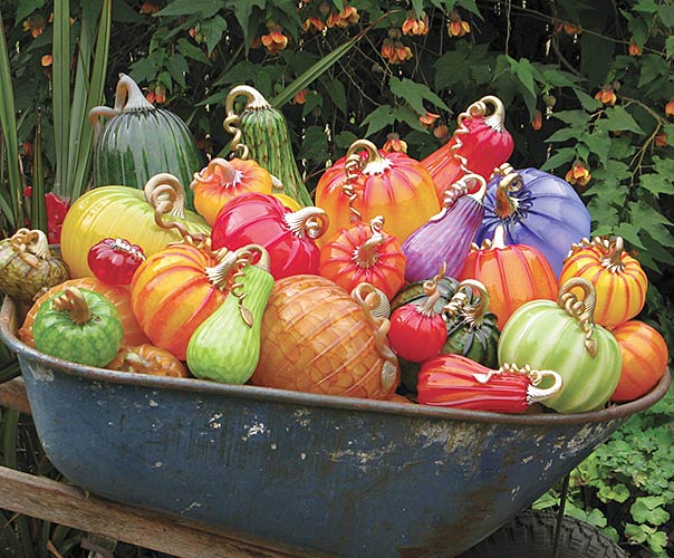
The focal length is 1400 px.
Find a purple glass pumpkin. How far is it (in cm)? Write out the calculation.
Position in the image: (535, 212)
Endpoints: (487, 191), (587, 237)
Size in the image = sqrt((587 - 487)^2 + (237 - 191)^2) = 110 px
Physical size ≈ 17.6 cm
Depth = focal length * physical size / size in the image = 1400 * 17.6 / 110 = 224.0 cm
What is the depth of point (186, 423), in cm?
187.5
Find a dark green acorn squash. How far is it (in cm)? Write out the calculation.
Position in the image: (142, 142)
Endpoints: (92, 108), (192, 178)
Size in the image = sqrt((192 - 92)^2 + (178 - 108)^2) = 122 px
Physical size ≈ 21.0 cm
Depth = focal length * physical size / size in the image = 1400 * 21.0 / 122 = 241.0 cm
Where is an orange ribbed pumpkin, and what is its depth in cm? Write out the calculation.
Position in the image: (324, 342)
Endpoints: (265, 311), (398, 378)
Size in the image = sqrt((398 - 265)^2 + (378 - 311)^2) = 149 px
Physical size ≈ 20.6 cm
Depth = focal length * physical size / size in the image = 1400 * 20.6 / 149 = 193.6 cm
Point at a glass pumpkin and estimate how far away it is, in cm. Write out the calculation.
Position in the image: (127, 220)
Endpoints: (61, 236), (200, 215)
Size in the image = sqrt((200 - 61)^2 + (236 - 215)^2) = 141 px
Physical size ≈ 21.0 cm
Depth = focal length * physical size / size in the image = 1400 * 21.0 / 141 = 208.5 cm
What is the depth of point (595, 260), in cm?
208.8
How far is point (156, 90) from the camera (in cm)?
298.4
